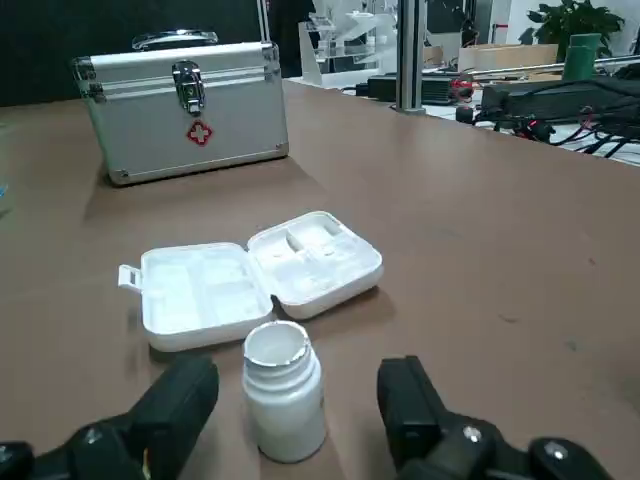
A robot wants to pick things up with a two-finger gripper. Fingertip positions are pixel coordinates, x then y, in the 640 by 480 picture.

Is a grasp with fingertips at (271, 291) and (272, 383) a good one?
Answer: No

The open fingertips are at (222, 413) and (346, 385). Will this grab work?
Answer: Yes

